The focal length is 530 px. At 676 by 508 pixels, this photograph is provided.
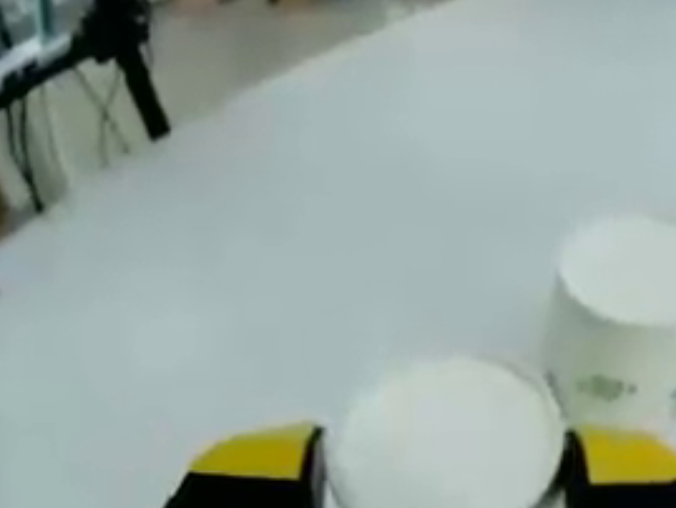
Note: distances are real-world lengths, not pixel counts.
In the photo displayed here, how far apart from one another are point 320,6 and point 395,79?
4421 millimetres

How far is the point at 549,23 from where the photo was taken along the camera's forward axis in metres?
0.568

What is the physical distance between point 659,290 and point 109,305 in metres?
0.326

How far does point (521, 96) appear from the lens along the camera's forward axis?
0.417 m

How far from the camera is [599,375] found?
0.438 ft

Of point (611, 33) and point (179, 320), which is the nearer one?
point (179, 320)

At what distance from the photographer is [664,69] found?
0.397m

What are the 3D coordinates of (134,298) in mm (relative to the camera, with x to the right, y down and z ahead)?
(-137, 31, 339)

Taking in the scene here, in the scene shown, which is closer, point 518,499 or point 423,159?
point 518,499

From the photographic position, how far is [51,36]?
460 mm

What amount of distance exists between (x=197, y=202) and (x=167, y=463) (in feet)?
0.789

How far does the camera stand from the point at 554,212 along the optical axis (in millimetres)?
287

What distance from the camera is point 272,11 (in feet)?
15.355

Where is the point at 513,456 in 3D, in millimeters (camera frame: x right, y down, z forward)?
(35, 43, 101)

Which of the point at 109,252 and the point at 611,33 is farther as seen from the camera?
the point at 611,33

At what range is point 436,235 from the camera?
11.96 inches

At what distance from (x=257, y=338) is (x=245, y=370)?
0.022 metres
